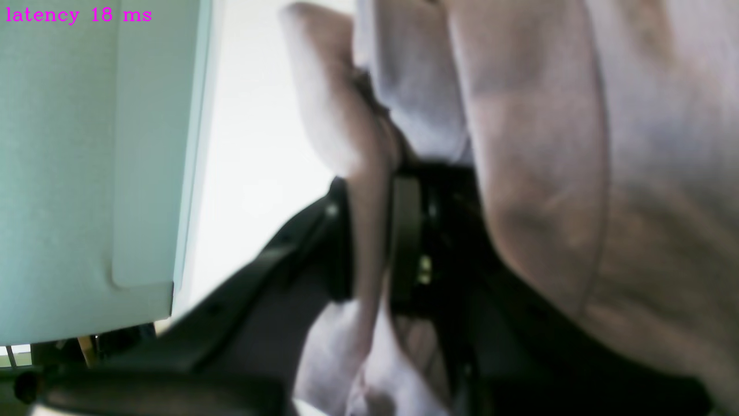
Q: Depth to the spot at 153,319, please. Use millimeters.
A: Roughly 688 millimeters from the viewpoint.
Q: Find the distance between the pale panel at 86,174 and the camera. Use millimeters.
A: About 493 millimeters from the camera.
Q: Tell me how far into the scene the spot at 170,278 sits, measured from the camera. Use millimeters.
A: 659 millimeters.
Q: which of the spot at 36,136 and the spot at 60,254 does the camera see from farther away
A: That's the spot at 60,254.
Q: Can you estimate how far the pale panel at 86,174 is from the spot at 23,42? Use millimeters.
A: Around 188 millimeters.
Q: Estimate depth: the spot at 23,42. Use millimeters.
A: Maybe 401 millimeters.
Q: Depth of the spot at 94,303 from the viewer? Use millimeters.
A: It's about 592 millimeters away.
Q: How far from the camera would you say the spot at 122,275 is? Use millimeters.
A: Depth: 600 millimeters.
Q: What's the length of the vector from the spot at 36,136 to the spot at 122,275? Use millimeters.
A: The distance is about 280 millimeters.
